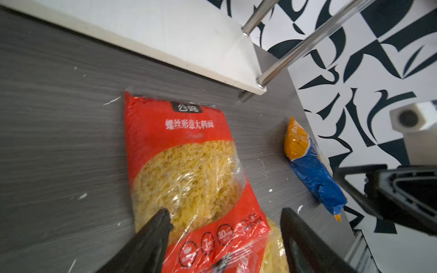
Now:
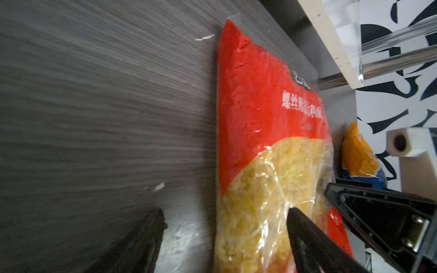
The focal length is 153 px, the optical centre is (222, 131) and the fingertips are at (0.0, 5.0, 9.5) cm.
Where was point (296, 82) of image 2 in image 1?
[180, 111]
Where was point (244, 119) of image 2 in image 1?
[135, 144]
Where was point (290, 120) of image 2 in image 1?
[173, 136]
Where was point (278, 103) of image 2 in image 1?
[161, 128]
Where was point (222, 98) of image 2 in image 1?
[126, 134]
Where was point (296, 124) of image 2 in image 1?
[180, 137]
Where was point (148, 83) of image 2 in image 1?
[69, 138]
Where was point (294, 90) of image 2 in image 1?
[177, 116]
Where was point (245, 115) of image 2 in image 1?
[136, 142]
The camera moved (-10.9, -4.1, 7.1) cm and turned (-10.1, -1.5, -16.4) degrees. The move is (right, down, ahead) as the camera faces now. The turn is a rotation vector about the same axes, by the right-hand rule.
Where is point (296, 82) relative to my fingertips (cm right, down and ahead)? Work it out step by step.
In image 1: (180, 111)
Lens distortion: small
With the camera's turn undone = (180, 111) rotated by (10.1, 1.5, 16.4) degrees = (194, 72)
Disparity in x = 194 - 296 = -102 px
Pixels from centre = 194 - 222 = -28 px
Depth = (focal length * move right - pixels from centre * move ahead) / disparity = (153 * (-10.9) - (-28) * 7.1) / (-102) = (-1667.7 - (-198.8)) / (-102) = -1468.9 / (-102) = 14.4 cm
Right of the camera ~ 7.0 cm
Down from the camera ~ -4.4 cm
From the fingertips = (right, down, depth) - fingertips = (7.0, -4.4, 14.4) - (0.0, 5.0, 9.5) = (7.0, -9.4, 4.9) cm
Between the fingers? no
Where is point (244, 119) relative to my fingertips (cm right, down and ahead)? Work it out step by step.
In image 1: (135, 144)
Lens distortion: small
With the camera's turn undone = (135, 144) rotated by (10.1, 1.5, 16.4) degrees = (143, 93)
Disparity in x = 143 - 244 = -101 px
Pixels from centre = 143 - 222 = -79 px
Depth = (focal length * move right - pixels from centre * move ahead) / disparity = (153 * (-10.9) - (-79) * 7.1) / (-101) = (-1667.7 - (-560.9)) / (-101) = -1106.8 / (-101) = 11.0 cm
Right of the camera = (x - centre x) * depth / focal length = (244 - 222) * 11.0 / 153 = 1.6 cm
Down from the camera = (y - centre y) * depth / focal length = (119 - 131) * 11.0 / 153 = -0.9 cm
From the fingertips = (right, down, depth) - fingertips = (1.6, -0.9, 11.0) - (0.0, 5.0, 9.5) = (1.6, -5.9, 1.5) cm
Between the fingers? no
